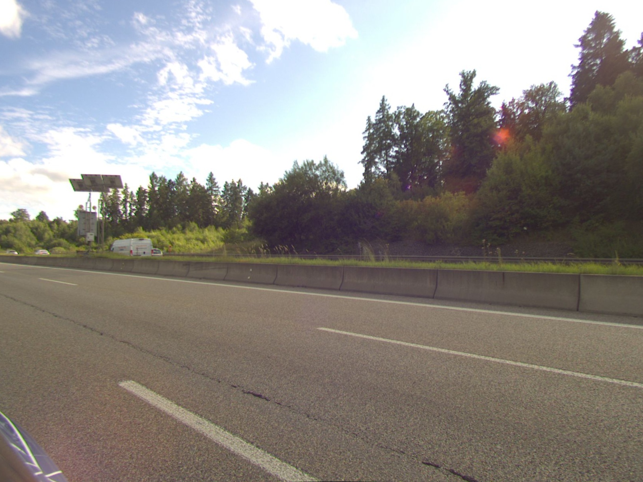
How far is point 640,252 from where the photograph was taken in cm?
2460

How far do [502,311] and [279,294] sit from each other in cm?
676

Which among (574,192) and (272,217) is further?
(272,217)

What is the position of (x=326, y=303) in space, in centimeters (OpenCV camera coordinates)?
(15, 162, 1060)

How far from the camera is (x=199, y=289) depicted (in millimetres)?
15194

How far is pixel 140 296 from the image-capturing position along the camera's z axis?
13.1 meters

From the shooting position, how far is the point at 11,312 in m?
10.1

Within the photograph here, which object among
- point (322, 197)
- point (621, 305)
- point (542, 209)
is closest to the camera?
point (621, 305)

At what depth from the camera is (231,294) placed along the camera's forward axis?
13385 millimetres

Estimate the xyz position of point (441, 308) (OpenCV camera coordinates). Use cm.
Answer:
(284, 155, 934)

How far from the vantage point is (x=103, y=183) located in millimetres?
32802

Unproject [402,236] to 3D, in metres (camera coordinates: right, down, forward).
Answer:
(8.33, -0.48, 40.63)

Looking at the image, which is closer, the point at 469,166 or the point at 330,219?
the point at 330,219

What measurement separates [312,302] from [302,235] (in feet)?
131

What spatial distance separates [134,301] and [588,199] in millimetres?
31164

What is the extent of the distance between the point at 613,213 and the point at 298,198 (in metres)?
29.9

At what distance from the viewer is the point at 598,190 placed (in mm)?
28777

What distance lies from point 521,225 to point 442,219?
728 centimetres

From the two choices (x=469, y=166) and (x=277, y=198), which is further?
(x=469, y=166)

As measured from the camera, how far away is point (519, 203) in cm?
3218

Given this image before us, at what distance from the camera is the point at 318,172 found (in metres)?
46.3

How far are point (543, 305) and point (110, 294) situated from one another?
1324 centimetres

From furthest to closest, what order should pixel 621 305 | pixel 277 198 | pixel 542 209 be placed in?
1. pixel 277 198
2. pixel 542 209
3. pixel 621 305
